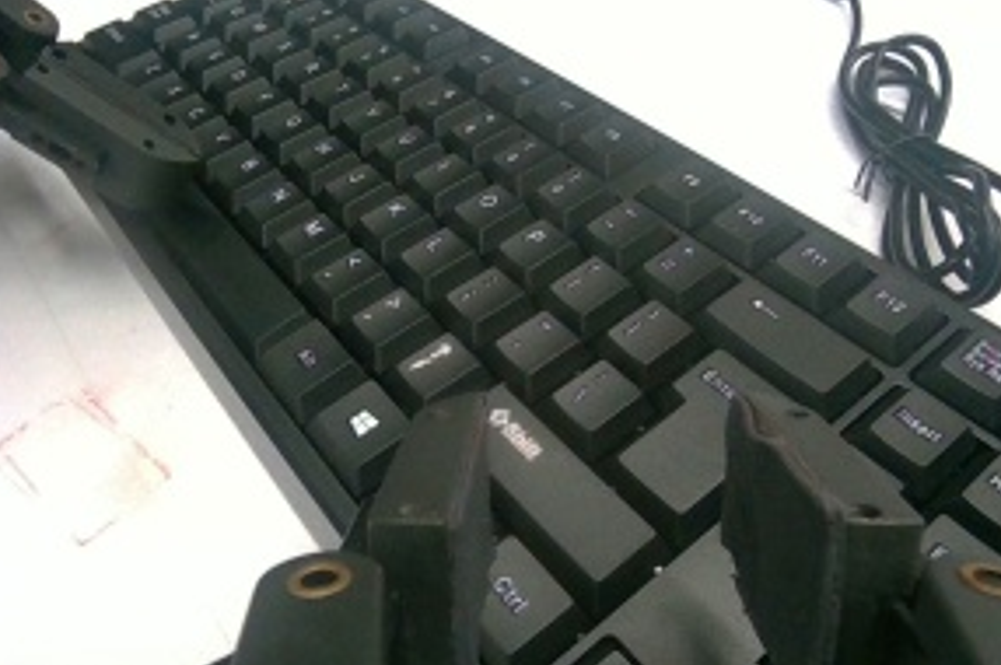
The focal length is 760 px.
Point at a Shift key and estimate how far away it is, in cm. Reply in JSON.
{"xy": [572, 519], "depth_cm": 13.5}
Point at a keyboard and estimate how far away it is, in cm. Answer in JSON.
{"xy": [446, 232], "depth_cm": 18.3}
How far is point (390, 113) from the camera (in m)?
0.216
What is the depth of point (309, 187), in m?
0.204
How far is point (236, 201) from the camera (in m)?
0.201
